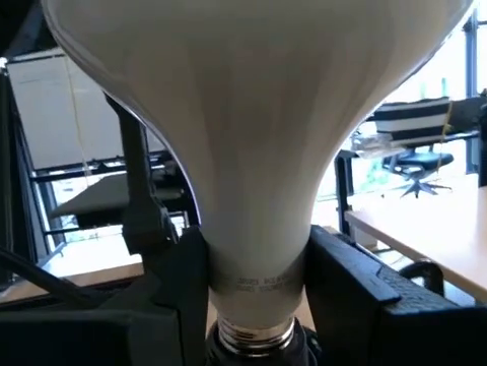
Q: in the gripper frame, how should the end effector translate to align with the lightbulb located at (253, 77)? Answer in inches.
left: 0.2 inches, up: 2.1 inches
How far off is the lightbulb located at (253, 77) from whoever took this picture? Answer in inches.
about 2.4 inches
